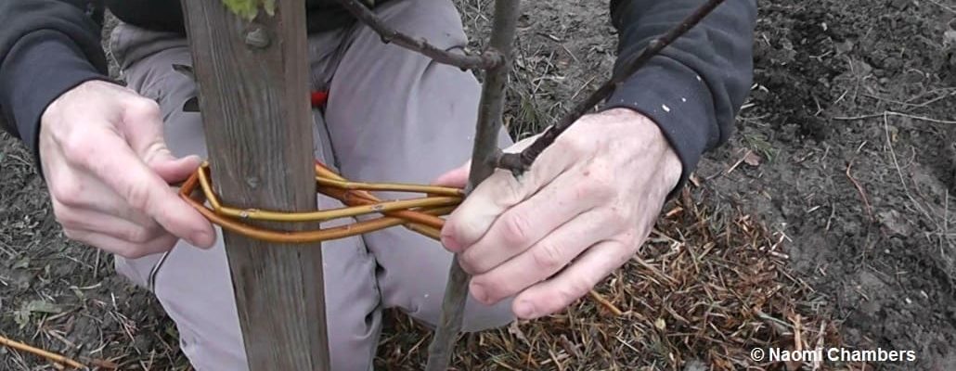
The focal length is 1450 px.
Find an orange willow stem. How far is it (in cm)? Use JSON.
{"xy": [348, 196], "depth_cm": 77.3}
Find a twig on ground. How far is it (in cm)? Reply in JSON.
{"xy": [900, 171], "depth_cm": 137.9}
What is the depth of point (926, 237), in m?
1.305
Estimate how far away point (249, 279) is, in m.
0.823
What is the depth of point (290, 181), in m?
0.755
